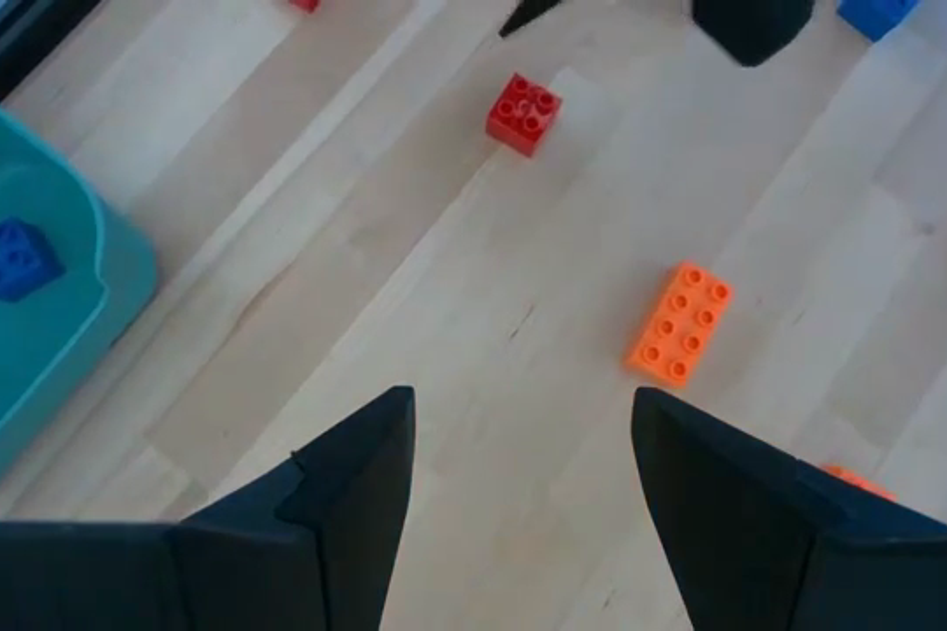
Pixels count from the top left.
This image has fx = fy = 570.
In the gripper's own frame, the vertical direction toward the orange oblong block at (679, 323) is down.
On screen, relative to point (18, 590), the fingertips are higher.
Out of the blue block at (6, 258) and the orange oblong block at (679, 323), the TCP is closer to the orange oblong block.
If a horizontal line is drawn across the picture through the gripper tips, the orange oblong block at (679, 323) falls above it.
